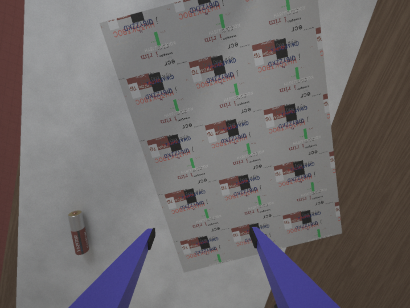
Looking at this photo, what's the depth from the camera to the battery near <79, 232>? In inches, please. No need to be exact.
Around 9 inches
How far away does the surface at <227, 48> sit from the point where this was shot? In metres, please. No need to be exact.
Around 0.20 metres
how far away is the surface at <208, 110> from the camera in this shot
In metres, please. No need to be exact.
Around 0.22 metres
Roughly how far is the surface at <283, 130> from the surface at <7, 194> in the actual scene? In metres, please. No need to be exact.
Around 1.54 metres
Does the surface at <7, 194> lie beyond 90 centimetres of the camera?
Yes
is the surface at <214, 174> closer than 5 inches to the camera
No
